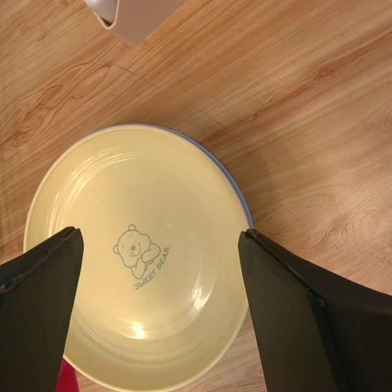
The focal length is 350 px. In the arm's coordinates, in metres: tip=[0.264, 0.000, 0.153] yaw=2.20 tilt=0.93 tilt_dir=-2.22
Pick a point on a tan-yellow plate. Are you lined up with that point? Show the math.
Tan-yellow plate: pixel (142, 326)
Spot straight below the gripper: (223, 214)
Offset right in the image ≈ -0.069 m
Offset up in the image ≈ -0.096 m
Image right, in the arm's axes = (cos(yaw), sin(yaw)) = (cos(2.20), sin(2.20)) = (-0.589, 0.808)
Image up, in the arm's axes = (-sin(yaw), cos(yaw)) = (-0.808, -0.589)
Move = offset right × image right + offset up × image up = -0.069 × (-0.589, 0.808) + (-0.096) × (-0.808, -0.589) = (0.118, 0.001) m
Goal = tip + move = (0.264, 0.000) + (0.118, 0.001) = (0.382, 0.001) m
Distance to move = √(0.118² + 0.001²) = 0.118 m
Lined up (within 0.02 m)? 0.118 ≥ 0.02, so no
